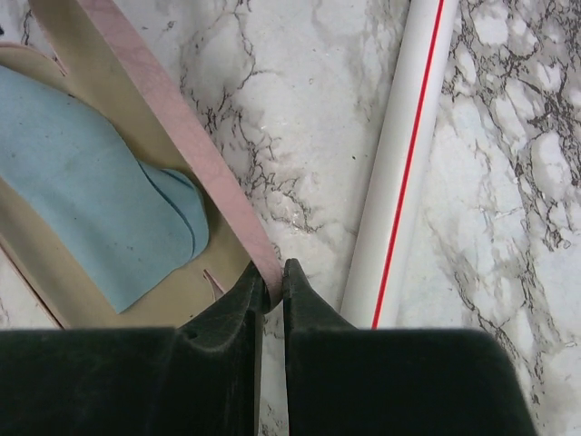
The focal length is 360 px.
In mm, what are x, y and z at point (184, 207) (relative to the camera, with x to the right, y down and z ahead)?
(-48, -6, 157)

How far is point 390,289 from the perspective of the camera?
15.5 cm

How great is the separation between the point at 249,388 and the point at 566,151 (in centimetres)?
22.0

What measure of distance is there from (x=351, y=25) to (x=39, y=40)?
0.18 m

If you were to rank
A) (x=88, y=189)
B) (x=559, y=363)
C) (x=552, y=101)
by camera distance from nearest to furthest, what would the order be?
(x=88, y=189) < (x=559, y=363) < (x=552, y=101)

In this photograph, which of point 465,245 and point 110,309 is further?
point 465,245

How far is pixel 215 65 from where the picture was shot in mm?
199

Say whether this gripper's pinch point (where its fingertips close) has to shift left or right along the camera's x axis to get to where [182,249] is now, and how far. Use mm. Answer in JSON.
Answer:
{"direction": "left", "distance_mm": 43}

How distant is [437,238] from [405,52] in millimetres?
99

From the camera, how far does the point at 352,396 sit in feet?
0.10

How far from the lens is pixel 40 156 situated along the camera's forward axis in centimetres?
15.3

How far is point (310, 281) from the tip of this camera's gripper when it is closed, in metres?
0.04

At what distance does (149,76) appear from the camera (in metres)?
0.12

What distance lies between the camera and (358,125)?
0.649 feet

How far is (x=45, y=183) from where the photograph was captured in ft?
0.50

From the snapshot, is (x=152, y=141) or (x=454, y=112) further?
(x=454, y=112)

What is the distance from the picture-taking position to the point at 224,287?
0.17 meters

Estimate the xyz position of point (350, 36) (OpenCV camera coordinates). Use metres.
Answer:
(0.034, -0.108, 0.208)

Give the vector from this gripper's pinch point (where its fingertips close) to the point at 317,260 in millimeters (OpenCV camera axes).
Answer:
(18, 1, 33)

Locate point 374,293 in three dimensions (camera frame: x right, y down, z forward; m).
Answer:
(0.035, 0.031, 0.153)

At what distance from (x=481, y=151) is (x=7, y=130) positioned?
0.770 ft

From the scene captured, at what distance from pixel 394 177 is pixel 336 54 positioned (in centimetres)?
9.0

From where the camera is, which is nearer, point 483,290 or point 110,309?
point 110,309

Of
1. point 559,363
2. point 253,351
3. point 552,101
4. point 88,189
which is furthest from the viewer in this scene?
point 552,101

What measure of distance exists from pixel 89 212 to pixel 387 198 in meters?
0.13

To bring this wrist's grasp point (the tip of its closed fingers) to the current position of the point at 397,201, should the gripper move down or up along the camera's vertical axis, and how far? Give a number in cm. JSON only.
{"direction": "up", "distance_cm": 2.8}

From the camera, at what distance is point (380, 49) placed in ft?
0.68
